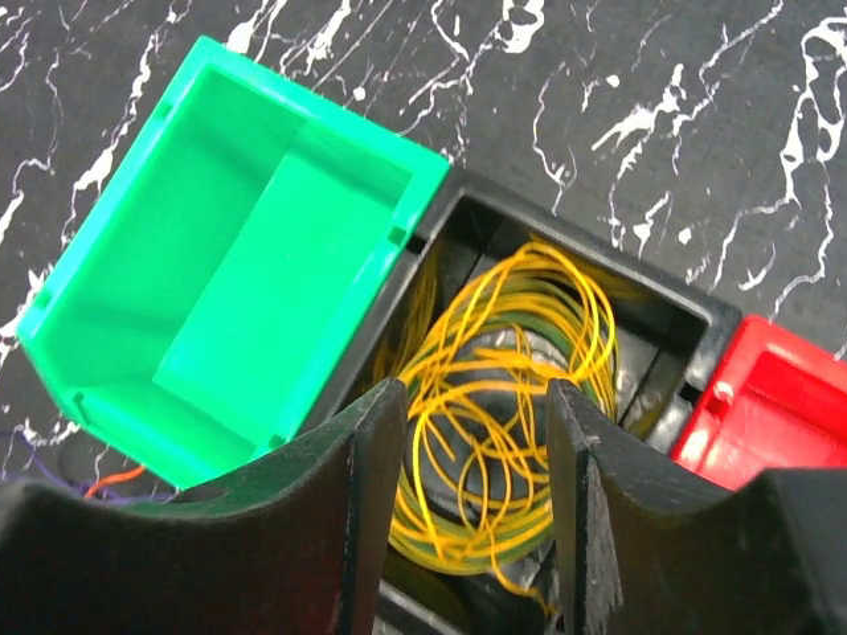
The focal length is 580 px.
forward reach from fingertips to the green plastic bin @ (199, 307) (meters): 0.117
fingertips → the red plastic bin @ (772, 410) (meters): 0.178
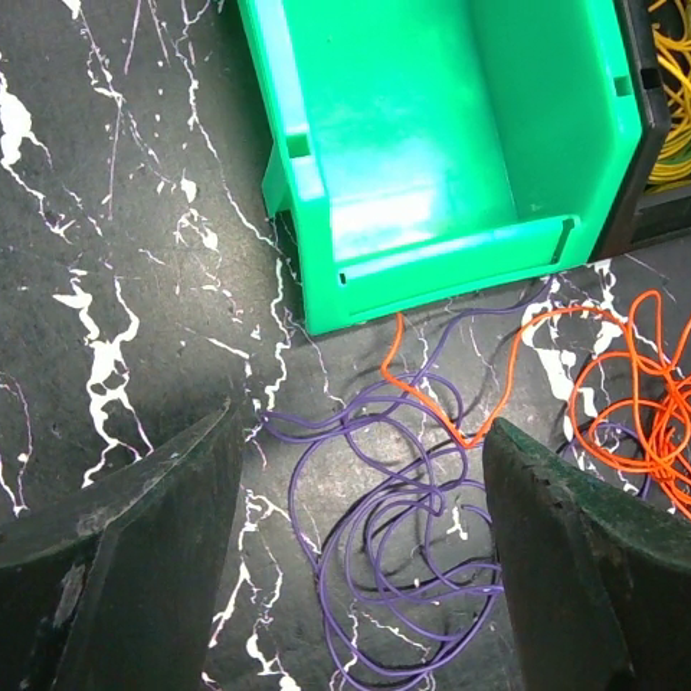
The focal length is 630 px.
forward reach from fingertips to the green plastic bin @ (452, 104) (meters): 0.177
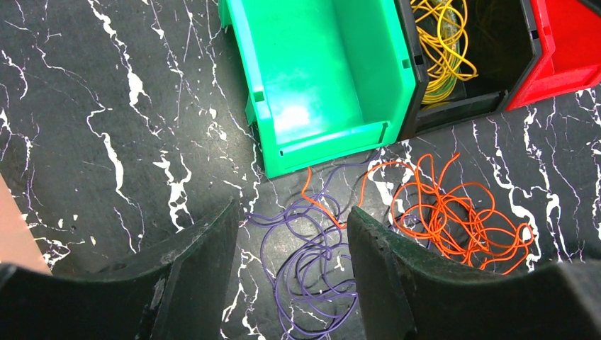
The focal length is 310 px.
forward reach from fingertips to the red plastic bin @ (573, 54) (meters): 0.224
